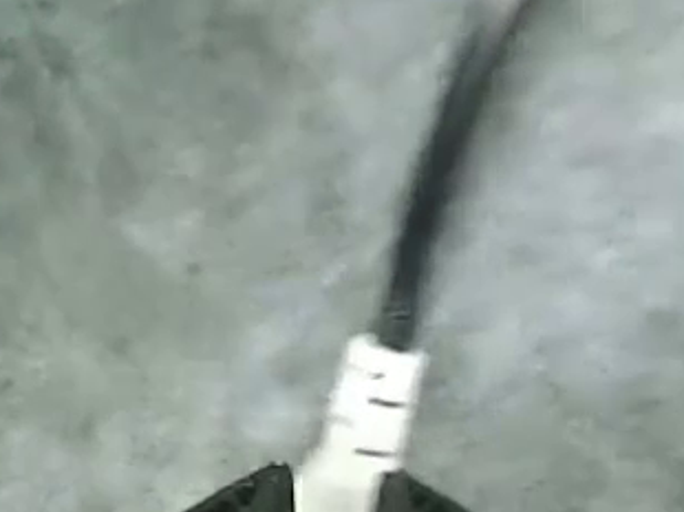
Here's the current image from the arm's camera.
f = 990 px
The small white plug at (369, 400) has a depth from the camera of 132 mm.
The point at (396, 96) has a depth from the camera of 121 mm.
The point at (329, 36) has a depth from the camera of 119 mm.
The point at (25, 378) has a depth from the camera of 132 mm.
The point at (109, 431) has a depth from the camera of 134 mm.
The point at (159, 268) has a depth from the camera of 128 mm.
